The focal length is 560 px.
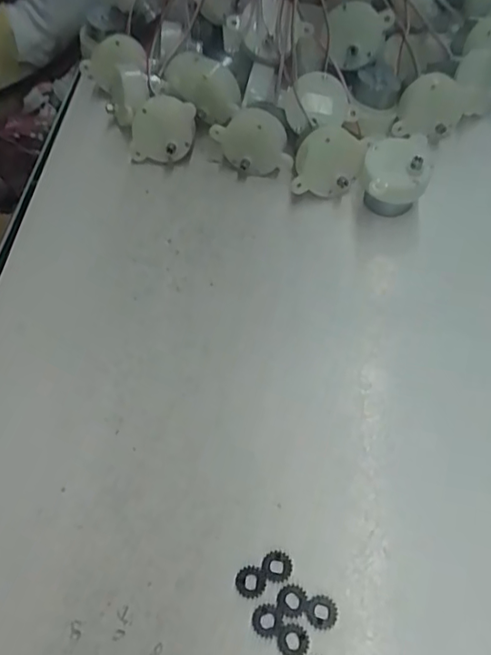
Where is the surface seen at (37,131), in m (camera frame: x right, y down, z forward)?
(-0.198, -0.187, 0.535)

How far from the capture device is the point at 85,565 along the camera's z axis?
0.666ft

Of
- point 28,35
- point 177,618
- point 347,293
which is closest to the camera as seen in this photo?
point 177,618

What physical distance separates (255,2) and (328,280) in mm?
155

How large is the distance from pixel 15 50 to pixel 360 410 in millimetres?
334

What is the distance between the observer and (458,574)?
19.9 cm

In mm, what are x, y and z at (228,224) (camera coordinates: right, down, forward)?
(-9, -52, 286)

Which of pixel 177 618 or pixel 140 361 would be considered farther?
pixel 140 361

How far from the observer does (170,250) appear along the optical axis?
0.276 m

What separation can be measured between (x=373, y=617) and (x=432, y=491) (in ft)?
0.164

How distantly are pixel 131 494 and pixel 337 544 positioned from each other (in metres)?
0.079

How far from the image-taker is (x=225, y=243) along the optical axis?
278mm

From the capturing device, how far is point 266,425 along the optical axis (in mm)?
229

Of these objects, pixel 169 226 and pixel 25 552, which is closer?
pixel 25 552

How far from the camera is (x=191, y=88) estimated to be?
29.4 centimetres

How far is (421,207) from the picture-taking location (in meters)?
0.277

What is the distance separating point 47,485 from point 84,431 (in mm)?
24

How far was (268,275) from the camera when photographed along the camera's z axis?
0.267m

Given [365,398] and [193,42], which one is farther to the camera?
[193,42]

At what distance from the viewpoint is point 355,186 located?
284mm

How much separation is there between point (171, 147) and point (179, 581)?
20.8cm

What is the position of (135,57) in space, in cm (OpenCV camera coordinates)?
(-6.1, -15.0, 31.2)

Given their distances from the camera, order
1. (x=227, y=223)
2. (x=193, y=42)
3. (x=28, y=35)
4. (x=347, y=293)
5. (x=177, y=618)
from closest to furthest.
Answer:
1. (x=177, y=618)
2. (x=347, y=293)
3. (x=227, y=223)
4. (x=193, y=42)
5. (x=28, y=35)
